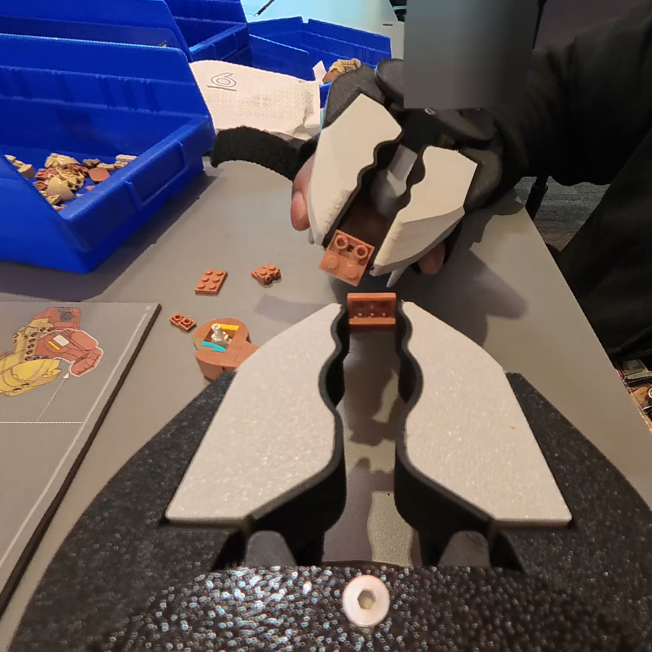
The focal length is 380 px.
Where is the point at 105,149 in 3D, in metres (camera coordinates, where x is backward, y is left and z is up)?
(-0.456, 0.231, 0.189)

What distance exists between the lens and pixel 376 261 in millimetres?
142

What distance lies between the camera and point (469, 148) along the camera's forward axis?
0.633 feet

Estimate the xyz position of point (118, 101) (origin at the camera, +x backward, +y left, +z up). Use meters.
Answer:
(-0.417, 0.198, 0.220)

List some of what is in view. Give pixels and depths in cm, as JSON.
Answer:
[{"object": "grey worktable", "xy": [236, 219], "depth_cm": 36.2}, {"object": "building-instruction booklet", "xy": [29, 377], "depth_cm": 24.2}]

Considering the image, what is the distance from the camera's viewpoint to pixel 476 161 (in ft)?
0.62

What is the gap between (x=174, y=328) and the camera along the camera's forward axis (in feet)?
0.88

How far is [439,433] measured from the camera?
0.244 feet

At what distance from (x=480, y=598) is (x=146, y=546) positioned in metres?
0.05

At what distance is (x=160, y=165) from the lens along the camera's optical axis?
34.4 centimetres

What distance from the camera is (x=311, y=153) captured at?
0.20 metres

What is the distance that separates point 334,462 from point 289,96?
1.655ft

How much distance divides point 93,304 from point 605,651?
31.3cm

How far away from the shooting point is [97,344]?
0.845 ft
